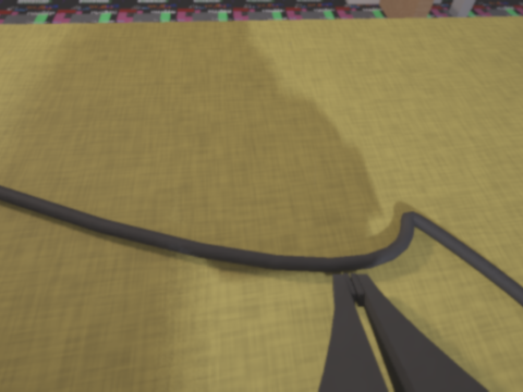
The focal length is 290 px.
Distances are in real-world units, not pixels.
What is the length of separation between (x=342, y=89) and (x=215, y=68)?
86 millimetres

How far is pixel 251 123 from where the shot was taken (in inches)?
6.81

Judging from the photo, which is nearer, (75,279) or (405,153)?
(75,279)

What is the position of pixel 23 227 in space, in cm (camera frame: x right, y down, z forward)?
(-10.3, 1.4, 13.9)

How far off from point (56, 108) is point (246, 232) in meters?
0.136

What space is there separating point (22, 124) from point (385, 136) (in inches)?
7.94

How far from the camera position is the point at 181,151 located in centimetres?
16.2

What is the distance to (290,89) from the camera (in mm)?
190

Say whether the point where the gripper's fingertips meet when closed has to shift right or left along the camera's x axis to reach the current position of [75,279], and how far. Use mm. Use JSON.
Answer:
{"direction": "left", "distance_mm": 109}

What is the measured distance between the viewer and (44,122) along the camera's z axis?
0.175 metres

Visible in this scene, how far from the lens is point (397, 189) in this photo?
0.146m

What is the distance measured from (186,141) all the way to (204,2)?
6.367 feet

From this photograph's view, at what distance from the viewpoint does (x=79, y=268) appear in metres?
0.128

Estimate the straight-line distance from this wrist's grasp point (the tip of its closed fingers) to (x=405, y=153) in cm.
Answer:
8.6

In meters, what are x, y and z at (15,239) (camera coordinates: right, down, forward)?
(-0.104, 0.019, 0.136)

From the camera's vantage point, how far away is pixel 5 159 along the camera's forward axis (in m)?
0.160

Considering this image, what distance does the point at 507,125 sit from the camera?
170 mm

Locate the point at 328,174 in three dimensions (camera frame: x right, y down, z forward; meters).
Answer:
(0.036, -0.012, 0.152)

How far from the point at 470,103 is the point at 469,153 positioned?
0.046 metres

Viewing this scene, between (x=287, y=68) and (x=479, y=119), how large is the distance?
0.130 meters

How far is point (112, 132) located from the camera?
0.170 metres
